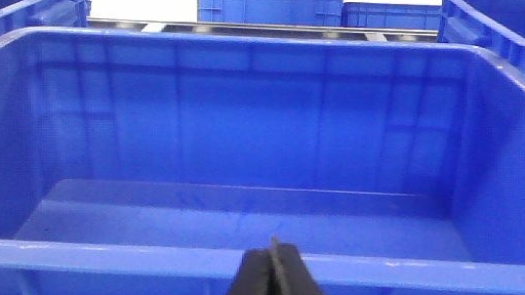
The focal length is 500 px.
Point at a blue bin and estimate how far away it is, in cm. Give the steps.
Pixel: (238, 2)
Opposite edges: (198, 0), (342, 6)
Size in the image = sqrt((342 - 198)^2 + (6 - 0)^2) = 144 px
Real size ≈ 42.3 cm
Depth = focal length * real size / size in the image = 500 * 42.3 / 144 = 146.9 cm
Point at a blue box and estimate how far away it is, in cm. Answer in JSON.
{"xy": [384, 15], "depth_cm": 180.5}
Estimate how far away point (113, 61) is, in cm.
47.3
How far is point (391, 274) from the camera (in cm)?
18.5
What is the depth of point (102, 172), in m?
0.525
